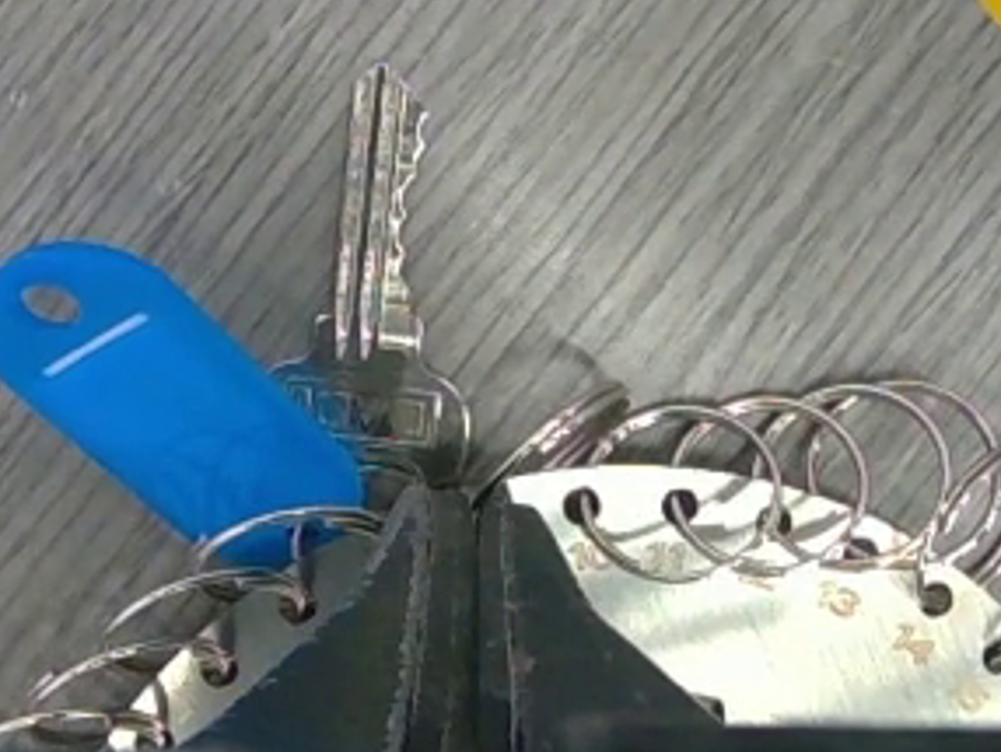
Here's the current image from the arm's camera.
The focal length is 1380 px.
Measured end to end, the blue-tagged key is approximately 3.7 cm.
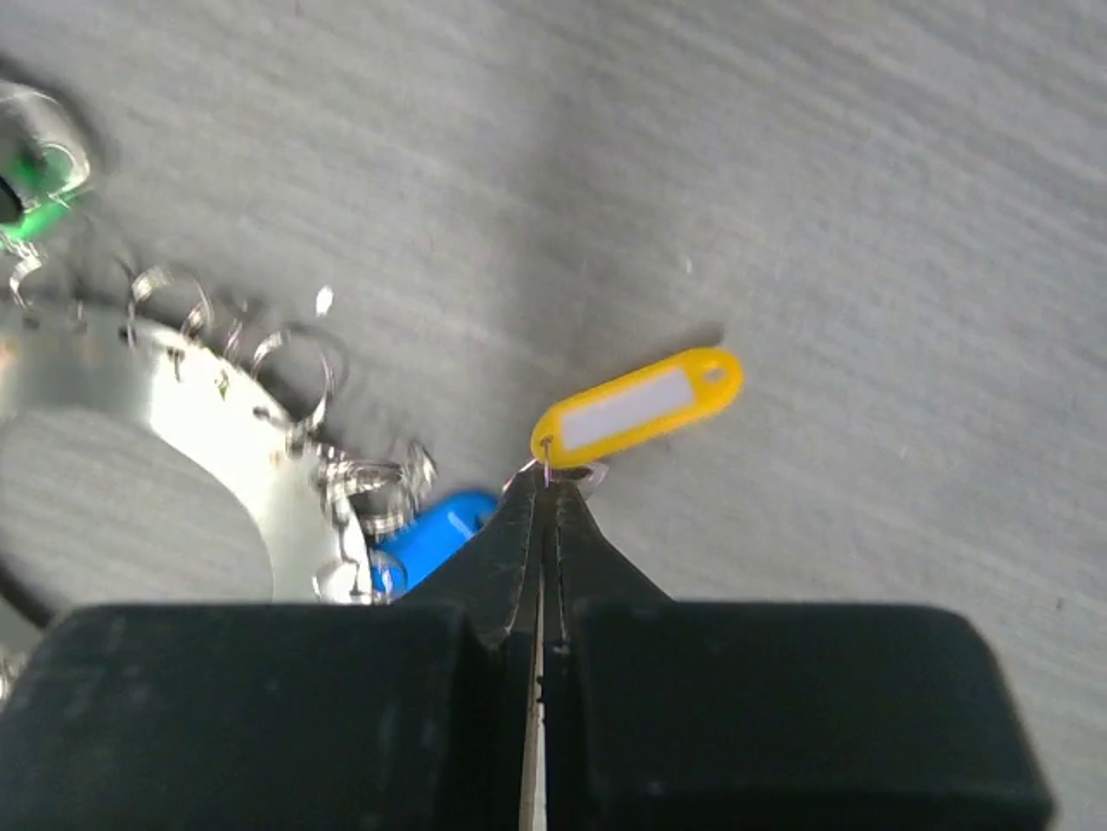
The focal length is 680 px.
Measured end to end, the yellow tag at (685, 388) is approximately 5.0 cm.
